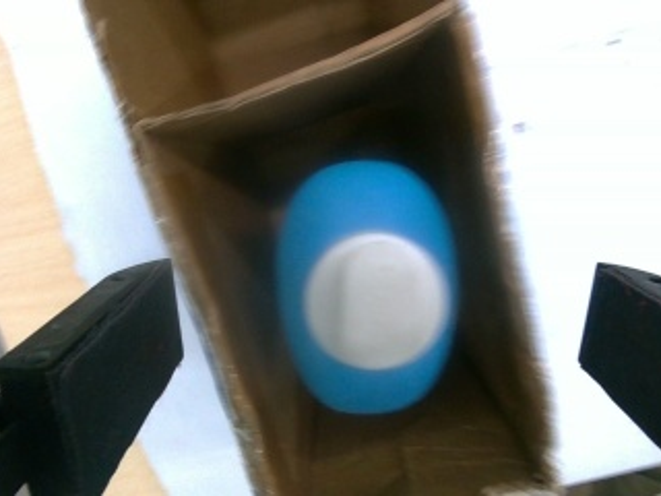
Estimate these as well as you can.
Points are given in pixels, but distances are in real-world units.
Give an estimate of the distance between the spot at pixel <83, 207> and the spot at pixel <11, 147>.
Best guess: 6.7cm.

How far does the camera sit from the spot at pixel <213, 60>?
Approximately 27.6cm.

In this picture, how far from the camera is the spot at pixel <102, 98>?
That's 29.6cm.

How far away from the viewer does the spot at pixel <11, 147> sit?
It's about 31.0cm away.

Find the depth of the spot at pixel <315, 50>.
I'd estimate 27.9cm.

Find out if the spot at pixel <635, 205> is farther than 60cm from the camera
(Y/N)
N

